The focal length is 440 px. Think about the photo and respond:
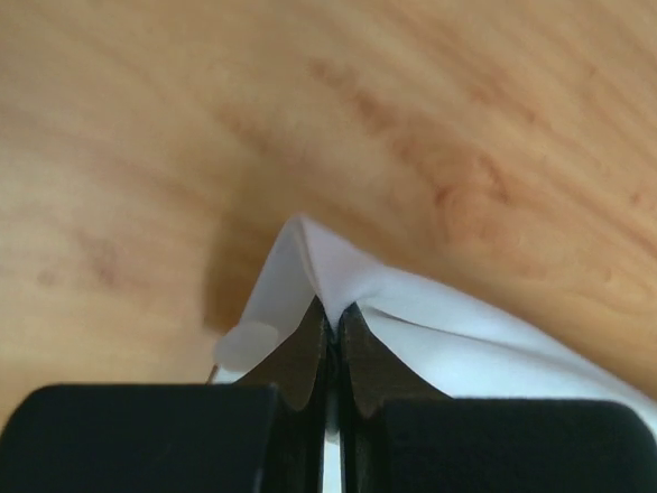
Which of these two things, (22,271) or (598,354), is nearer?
(22,271)

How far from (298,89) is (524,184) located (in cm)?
13.4

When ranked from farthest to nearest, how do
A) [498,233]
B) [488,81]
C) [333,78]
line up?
[498,233] → [488,81] → [333,78]

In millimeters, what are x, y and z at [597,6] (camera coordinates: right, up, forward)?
(138, 124, 221)

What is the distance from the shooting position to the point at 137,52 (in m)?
0.161

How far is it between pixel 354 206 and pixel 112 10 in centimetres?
12.1

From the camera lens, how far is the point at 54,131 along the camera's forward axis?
0.159m

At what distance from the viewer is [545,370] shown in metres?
0.270

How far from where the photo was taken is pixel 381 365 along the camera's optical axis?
0.288 feet

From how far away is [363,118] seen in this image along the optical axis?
0.196 m

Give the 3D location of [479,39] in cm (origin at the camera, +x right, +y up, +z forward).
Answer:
(7.1, 9.8, 20.4)

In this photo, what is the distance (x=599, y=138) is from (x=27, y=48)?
274 millimetres

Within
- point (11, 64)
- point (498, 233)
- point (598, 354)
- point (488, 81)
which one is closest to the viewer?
point (11, 64)

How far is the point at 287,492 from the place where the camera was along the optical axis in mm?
47

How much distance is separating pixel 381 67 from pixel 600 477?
189 mm

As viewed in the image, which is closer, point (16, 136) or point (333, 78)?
point (16, 136)

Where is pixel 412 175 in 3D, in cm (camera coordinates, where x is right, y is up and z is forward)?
(4.1, 3.4, 21.2)

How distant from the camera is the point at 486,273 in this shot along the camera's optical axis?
0.244 m

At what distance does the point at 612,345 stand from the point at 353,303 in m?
0.255

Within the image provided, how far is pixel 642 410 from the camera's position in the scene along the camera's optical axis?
1.058 feet

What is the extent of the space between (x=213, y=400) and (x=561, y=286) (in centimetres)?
27.9

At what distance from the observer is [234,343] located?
7.82 inches
